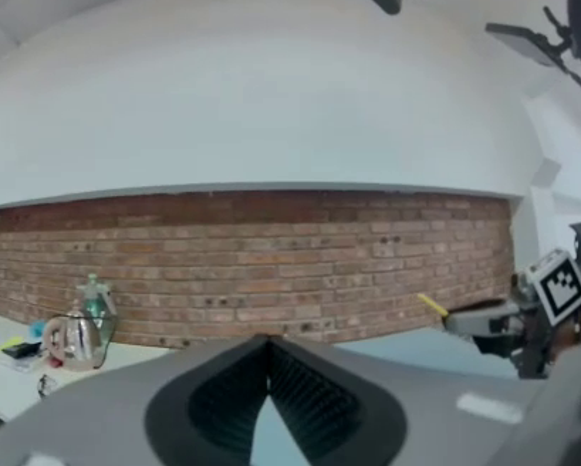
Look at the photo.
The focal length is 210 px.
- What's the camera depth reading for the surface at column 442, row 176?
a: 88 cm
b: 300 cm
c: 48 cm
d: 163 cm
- a
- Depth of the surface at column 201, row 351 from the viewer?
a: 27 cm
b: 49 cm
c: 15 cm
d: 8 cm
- d
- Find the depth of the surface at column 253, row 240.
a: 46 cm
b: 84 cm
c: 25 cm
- b
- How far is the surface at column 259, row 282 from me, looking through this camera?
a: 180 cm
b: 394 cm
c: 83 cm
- c
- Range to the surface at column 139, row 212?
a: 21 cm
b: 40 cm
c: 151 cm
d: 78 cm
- d
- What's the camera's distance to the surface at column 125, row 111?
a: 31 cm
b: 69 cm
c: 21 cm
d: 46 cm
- b
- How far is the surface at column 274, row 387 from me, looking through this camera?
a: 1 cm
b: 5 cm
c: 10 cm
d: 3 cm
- c
